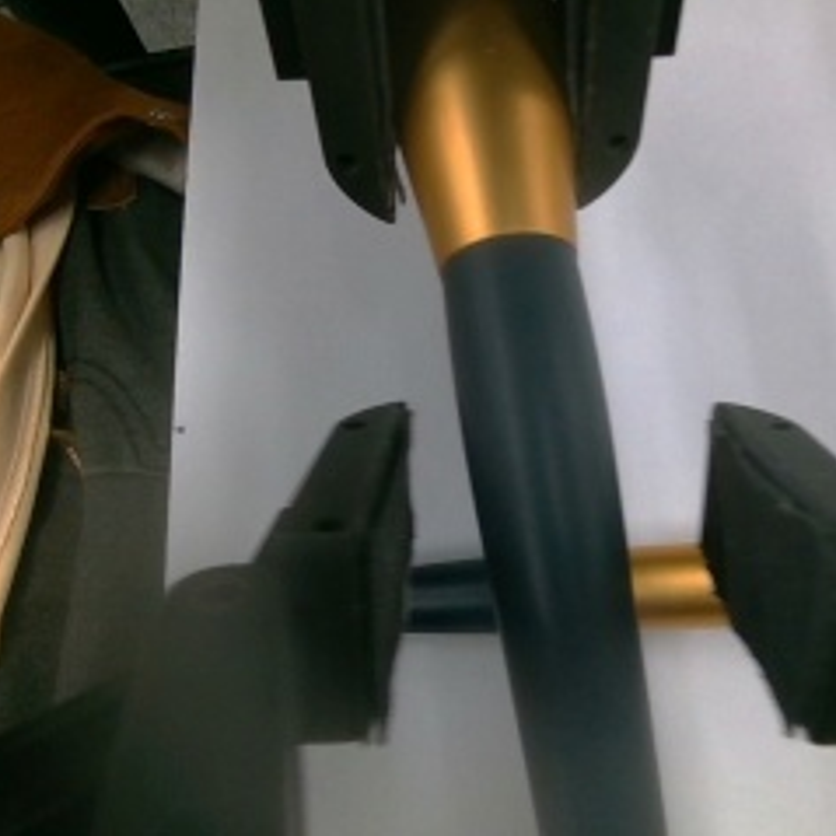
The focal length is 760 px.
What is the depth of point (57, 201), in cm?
29.4
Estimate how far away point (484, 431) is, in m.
0.087
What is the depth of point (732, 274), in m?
0.183
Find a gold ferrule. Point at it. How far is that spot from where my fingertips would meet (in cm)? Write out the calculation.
Where the fingertips would meet: pixel (551, 458), depth ≈ 11.2 cm
Gold ferrule: pixel (484, 117), depth ≈ 9.3 cm
Forward = object depth − fingertip depth = 9.3 − 11.2 = -1.9 cm
Right of the fingertips ≈ -1.0 cm
Down from the fingertips ≈ -4.3 cm
Straight-line distance = √(forward² + right² + down²) = √((-1.9)² + (-1.0)² + (-4.3)²) = 4.8 cm
